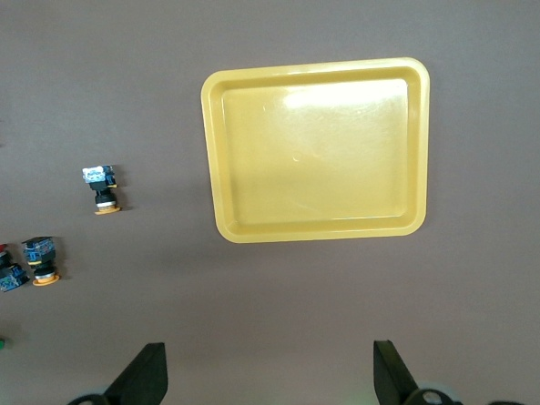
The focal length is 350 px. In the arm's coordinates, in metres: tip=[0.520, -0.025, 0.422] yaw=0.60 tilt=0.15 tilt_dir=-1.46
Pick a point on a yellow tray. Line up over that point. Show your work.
Yellow tray: at (316, 148)
Where the gripper would land: (302, 192)
Gap right in the picture ≈ 0.021 m
Gap up in the picture ≈ 0.069 m
Picture right, in the arm's axes = (cos(yaw), sin(yaw)) = (cos(0.60), sin(0.60)) = (0.825, 0.565)
Picture up, in the arm's axes = (-sin(yaw), cos(yaw)) = (-0.565, 0.825)
Move = gap right × picture right + gap up × picture up = 0.021 × (0.825, 0.565) + 0.069 × (-0.565, 0.825) = (-0.022, 0.069) m
New position = tip + move = (0.520, -0.025) + (-0.022, 0.069) = (0.498, 0.044) m
Distance to move = √((-0.022)² + 0.069²) = 0.072 m
Lined up before moving (within 0.02 m)? 0.072 ≥ 0.02, so no
